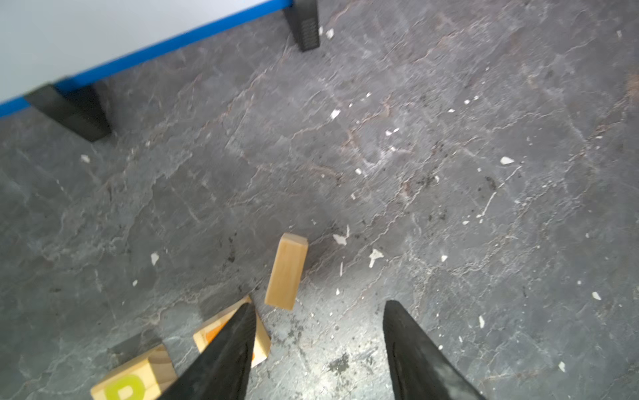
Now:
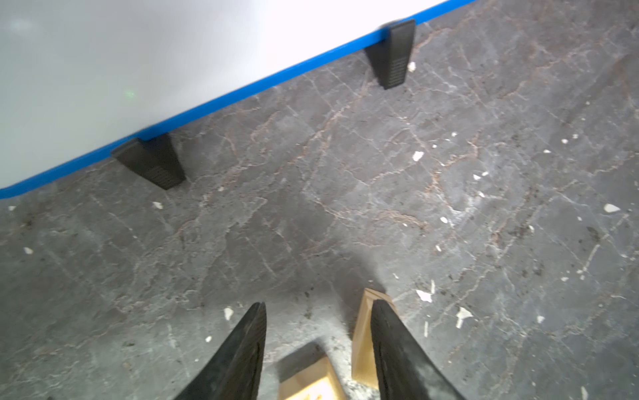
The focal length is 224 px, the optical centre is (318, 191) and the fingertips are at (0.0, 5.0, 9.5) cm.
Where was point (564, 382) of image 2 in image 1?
[464, 312]
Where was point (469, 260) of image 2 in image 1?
[381, 206]
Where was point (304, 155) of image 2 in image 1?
[228, 113]
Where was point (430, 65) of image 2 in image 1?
[347, 32]
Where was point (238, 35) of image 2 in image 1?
out of view
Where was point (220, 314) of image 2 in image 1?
[147, 259]
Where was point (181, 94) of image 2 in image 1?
[97, 46]
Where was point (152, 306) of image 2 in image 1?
[79, 253]
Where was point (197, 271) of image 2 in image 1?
[124, 220]
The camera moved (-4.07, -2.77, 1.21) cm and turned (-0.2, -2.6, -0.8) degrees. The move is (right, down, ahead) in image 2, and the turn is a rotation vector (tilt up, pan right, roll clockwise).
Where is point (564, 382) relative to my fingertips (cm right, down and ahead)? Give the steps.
Same point in image 1: (464, 312)
Lens distortion: small
Without the rotation = (464, 312) rotated by (0.2, 2.6, 0.8) degrees = (477, 317)
Shift in x = 477 - 564 = -87 px
Pixels from centre = 477 - 318 = 159 px
Depth = (focal length * move right - pixels from centre * move ahead) / shift = (224 * (-4.07) - 159 * 1.21) / (-87) = (-911.68 - 192.39) / (-87) = -1104.07 / (-87) = 12.7 cm
Right of the camera: about 14.0 cm
Down from the camera: about 10.2 cm
Offset = (right, down, depth) - fingertips = (14.0, 10.2, 12.7) - (0.0, 5.0, 9.5) = (14.0, 5.2, 3.2) cm
Is that point where the fingertips would close? no
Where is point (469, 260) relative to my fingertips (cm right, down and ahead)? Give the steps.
Same point in image 1: (381, 206)
Lens distortion: small
Without the rotation = (381, 206) rotated by (0.2, 2.6, 0.8) degrees = (392, 206)
Shift in x = 392 - 469 = -77 px
Pixels from centre = 392 - 318 = 74 px
Depth = (focal length * move right - pixels from centre * move ahead) / shift = (224 * (-4.07) - 74 * 1.21) / (-77) = (-911.68 - 89.54) / (-77) = -1001.22 / (-77) = 13.0 cm
Right of the camera: about 8.8 cm
Down from the camera: about 3.8 cm
Offset = (right, down, depth) - fingertips = (8.8, 3.8, 13.0) - (0.0, 5.0, 9.5) = (8.8, -1.2, 3.5) cm
Is that point where the fingertips would close? no
